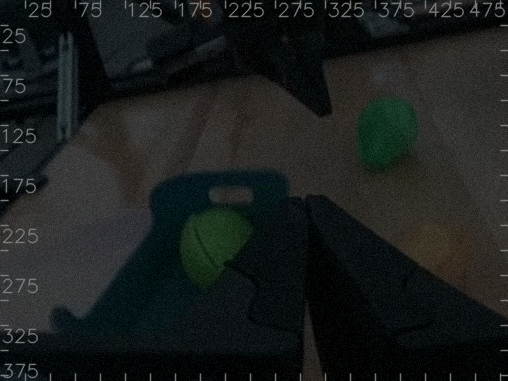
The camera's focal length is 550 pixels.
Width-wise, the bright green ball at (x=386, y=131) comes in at 50 millimetres.
